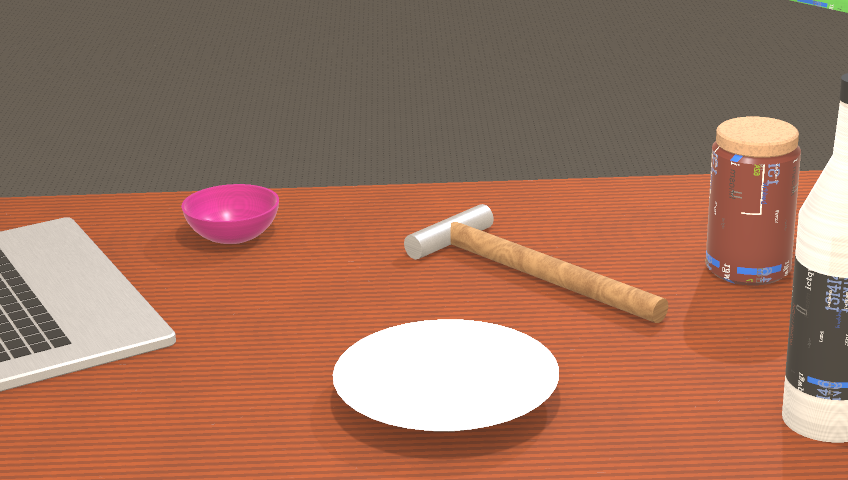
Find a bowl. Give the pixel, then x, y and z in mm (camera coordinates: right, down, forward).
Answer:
(231, 209), at (-214, -34, 1695)

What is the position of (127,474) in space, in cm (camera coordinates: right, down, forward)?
(-24.0, 19.0, 123.7)

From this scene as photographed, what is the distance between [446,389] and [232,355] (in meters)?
0.213

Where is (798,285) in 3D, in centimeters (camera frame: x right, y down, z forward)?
(30.1, 3.7, 122.7)

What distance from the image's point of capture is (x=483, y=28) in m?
4.942

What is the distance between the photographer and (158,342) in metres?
1.426

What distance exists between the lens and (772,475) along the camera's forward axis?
1212 millimetres

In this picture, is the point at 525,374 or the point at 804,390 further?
the point at 525,374

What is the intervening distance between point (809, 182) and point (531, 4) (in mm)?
3503

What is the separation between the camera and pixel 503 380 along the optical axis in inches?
53.27

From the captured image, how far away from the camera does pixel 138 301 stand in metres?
1.497

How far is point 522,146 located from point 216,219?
2.338 m

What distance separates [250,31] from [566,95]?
1.201 meters

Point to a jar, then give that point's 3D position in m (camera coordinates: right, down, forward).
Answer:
(753,200), at (0.319, -0.038, 1.479)

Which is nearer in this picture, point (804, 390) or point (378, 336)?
point (804, 390)

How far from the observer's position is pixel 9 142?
13.398 ft

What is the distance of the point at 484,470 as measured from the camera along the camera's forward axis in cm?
122.9

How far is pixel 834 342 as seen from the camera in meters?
1.218
